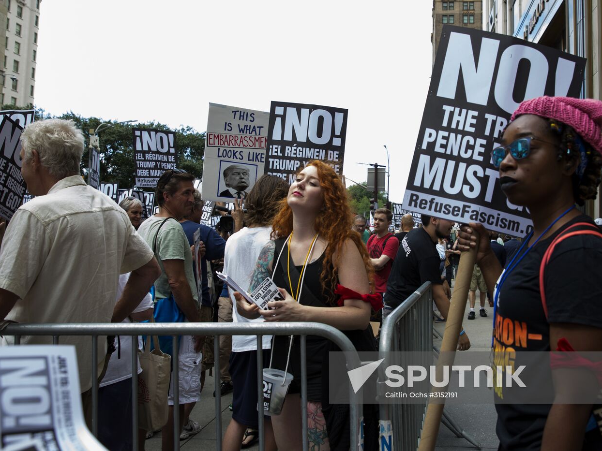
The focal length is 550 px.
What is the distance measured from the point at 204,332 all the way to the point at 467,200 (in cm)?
145

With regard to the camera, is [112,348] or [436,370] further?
[112,348]

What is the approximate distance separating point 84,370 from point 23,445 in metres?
2.17

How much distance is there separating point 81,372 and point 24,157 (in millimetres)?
1131

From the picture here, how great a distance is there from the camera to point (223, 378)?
6170mm

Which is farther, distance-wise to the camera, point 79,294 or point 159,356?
point 159,356

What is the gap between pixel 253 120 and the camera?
307 inches

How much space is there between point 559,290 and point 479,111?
5.09 feet

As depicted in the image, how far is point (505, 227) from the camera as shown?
2.71 meters

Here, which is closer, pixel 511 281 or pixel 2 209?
pixel 511 281

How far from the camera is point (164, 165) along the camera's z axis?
11.6 meters

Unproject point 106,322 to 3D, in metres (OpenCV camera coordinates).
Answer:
(-0.96, 0.48, 2.72)

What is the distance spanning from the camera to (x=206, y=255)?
18.4 ft

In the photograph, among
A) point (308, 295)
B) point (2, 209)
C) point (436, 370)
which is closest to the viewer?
point (436, 370)

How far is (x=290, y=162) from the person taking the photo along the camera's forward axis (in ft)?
21.8

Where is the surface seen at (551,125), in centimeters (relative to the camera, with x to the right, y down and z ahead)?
(81, -32, 175)

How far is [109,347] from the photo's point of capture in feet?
9.57

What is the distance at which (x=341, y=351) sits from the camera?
252 cm

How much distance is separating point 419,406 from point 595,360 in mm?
1944

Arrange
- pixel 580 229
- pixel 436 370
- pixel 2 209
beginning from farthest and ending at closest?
pixel 2 209 → pixel 436 370 → pixel 580 229

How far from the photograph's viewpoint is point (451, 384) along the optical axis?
6.19m

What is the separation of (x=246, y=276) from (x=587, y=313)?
2.77 metres

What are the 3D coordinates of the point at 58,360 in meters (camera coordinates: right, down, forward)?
(-0.33, 0.18, 0.74)
